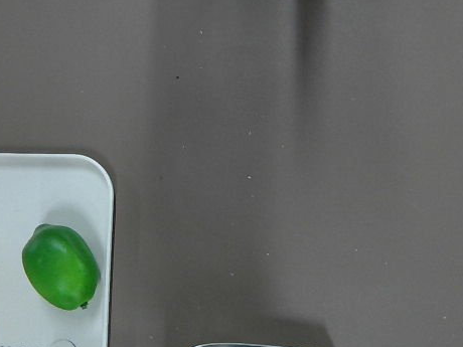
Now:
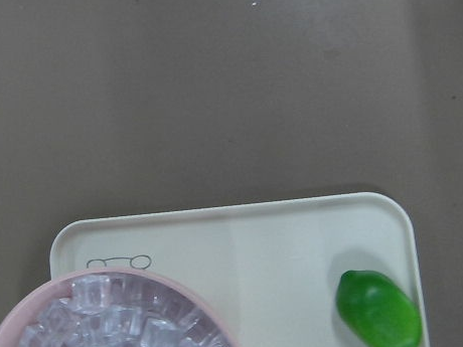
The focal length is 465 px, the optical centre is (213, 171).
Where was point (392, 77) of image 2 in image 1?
[127, 51]
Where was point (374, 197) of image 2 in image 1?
[88, 161]
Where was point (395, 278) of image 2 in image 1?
[93, 236]
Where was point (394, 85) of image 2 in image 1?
[128, 59]
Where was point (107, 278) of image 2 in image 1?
out of view
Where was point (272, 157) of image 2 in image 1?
[12, 112]
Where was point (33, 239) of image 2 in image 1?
out of view
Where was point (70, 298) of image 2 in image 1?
out of view
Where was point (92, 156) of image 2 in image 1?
out of view
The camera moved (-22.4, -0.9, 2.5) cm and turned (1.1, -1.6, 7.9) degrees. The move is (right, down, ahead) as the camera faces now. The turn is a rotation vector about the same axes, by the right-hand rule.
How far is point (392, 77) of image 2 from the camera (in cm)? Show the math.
Match in image 1: (127, 51)
Lens distortion: small
Without the rotation = (127, 51) rotated by (-1.1, 1.6, -7.9) degrees = (126, 73)
Disparity in x = 126 - 392 = -266 px
Pixels from centre = 126 - 213 = -87 px
Depth = (focal length * move right - pixels from centre * move ahead) / disparity = (465 * (-22.4) - (-87) * 2.5) / (-266) = (-10416 - (-217.5)) / (-266) = -10198.5 / (-266) = 38.3 cm
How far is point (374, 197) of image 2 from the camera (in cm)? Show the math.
Match in image 1: (88, 161)
Lens distortion: small
Without the rotation = (88, 161) rotated by (-1.1, 1.6, -7.9) degrees = (102, 186)
Disparity in x = 102 - 374 = -272 px
Pixels from centre = 102 - 213 = -111 px
Depth = (focal length * move right - pixels from centre * move ahead) / disparity = (465 * (-22.4) - (-111) * 2.5) / (-272) = (-10416 - (-277.5)) / (-272) = -10138.5 / (-272) = 37.3 cm
